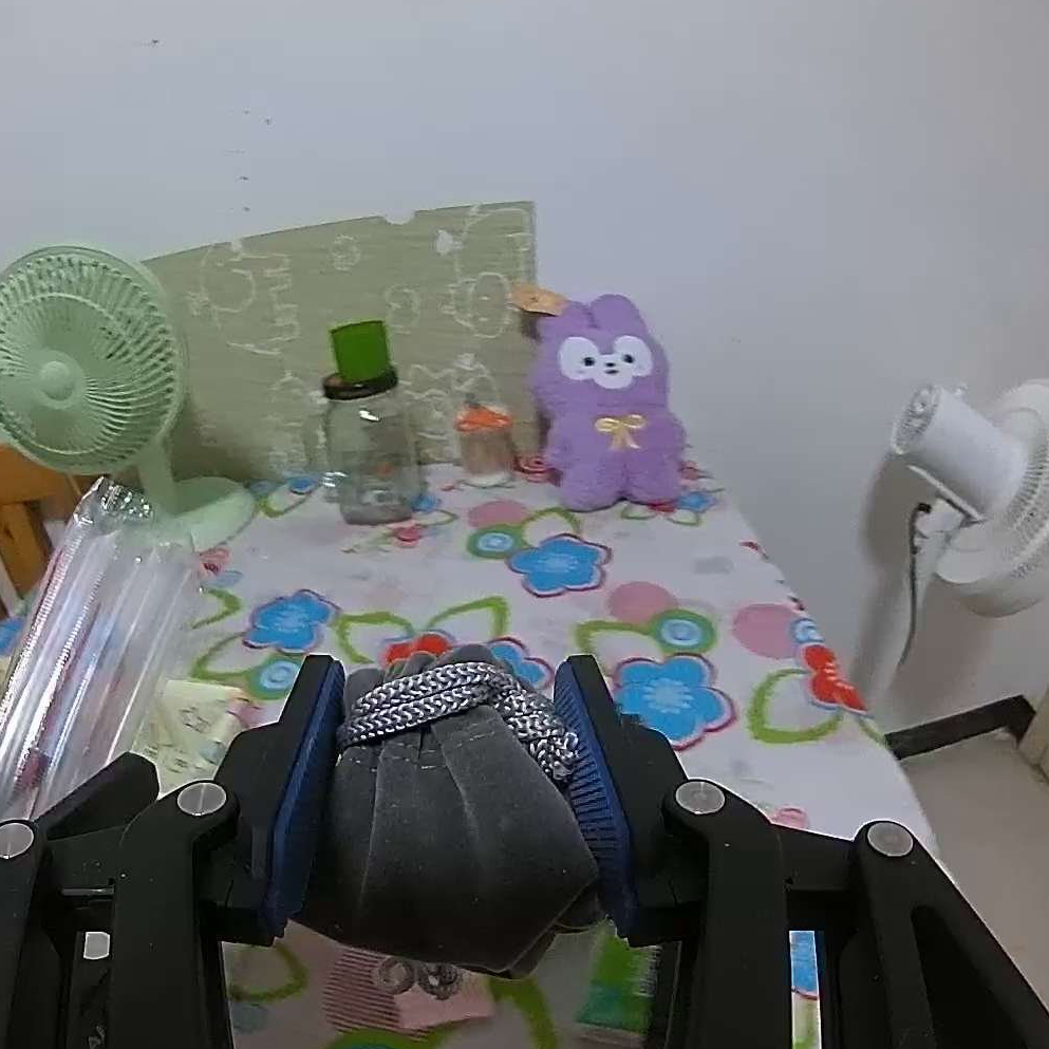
i need to know: does the white fan go farther from the camera or closer to the camera when it's moved to the dark grey velvety drawstring pouch?
Answer: closer
Seen from the camera, does the dark grey velvety drawstring pouch have to move closer or farther to get over to the purple plush bunny?
Answer: farther
Considering only width, is the purple plush bunny too wide to pass between fingers opened to 30 centimeters? (Y/N)
Answer: N
Determine if the dark grey velvety drawstring pouch sits right or left of the white fan in the picture.
Answer: left
Which horizontal direction in the frame leads the purple plush bunny to the white fan?
Answer: right
Moving the dark grey velvety drawstring pouch toward the purple plush bunny: up or down, as seen in the picture?
Answer: up
Which way does the dark grey velvety drawstring pouch have to go in the picture to reach the white fan? Up or down?
Answer: up
